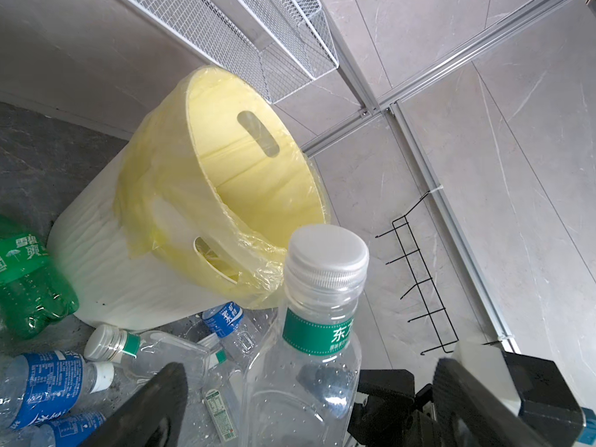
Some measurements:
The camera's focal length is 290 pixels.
Give the coordinates of the blue label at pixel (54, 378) relative to where the fingertips meet when the gripper is closed, in inches, camera axes x forward, y left, z up.
8.0, 10.2, -4.3
From the gripper's fingertips, what is the position of the green bottle, in inches? Axes: x forward, y left, z up.
8.3, 12.6, 0.2
